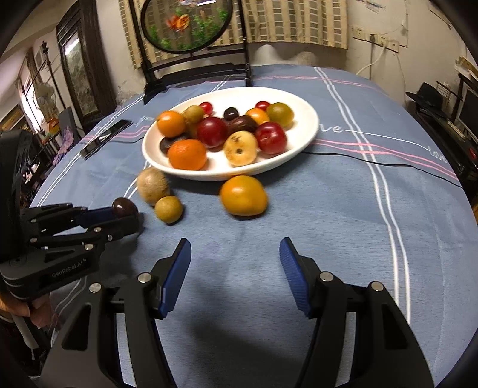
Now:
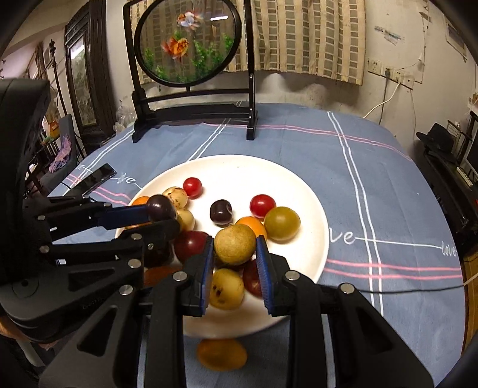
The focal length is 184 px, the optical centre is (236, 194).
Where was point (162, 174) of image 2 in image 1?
[177, 105]
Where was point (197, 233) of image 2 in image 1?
[215, 118]
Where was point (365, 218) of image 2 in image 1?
[350, 120]
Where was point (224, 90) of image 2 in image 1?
[223, 52]
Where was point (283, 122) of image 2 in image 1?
[275, 74]
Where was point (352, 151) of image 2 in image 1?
[336, 87]
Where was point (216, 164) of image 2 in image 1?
[223, 95]
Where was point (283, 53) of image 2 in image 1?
[272, 26]
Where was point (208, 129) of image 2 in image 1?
[211, 85]
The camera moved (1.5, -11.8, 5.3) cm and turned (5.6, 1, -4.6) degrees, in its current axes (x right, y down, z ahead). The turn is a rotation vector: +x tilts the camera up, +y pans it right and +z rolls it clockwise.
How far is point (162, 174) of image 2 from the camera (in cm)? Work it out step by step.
Match in image 1: (177, 105)
Lens distortion: too large to triangulate
Depth ≈ 27.2 cm
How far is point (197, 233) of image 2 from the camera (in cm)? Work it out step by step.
Match in image 1: (215, 118)
Lens distortion: too large to triangulate
Depth ≈ 17.9 cm
